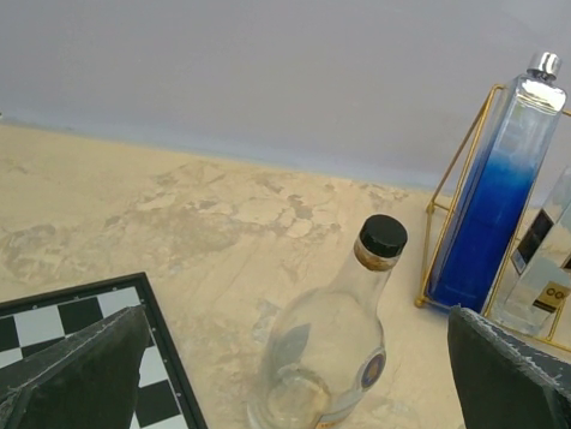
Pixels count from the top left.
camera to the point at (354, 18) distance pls approx. 63.8 centimetres
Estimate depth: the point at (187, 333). approx. 52.0 centimetres
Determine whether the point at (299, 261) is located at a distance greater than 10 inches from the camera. yes
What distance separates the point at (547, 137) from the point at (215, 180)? approx. 41.0 centimetres
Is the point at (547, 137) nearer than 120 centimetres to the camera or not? yes
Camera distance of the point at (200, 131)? approx. 73.8 centimetres
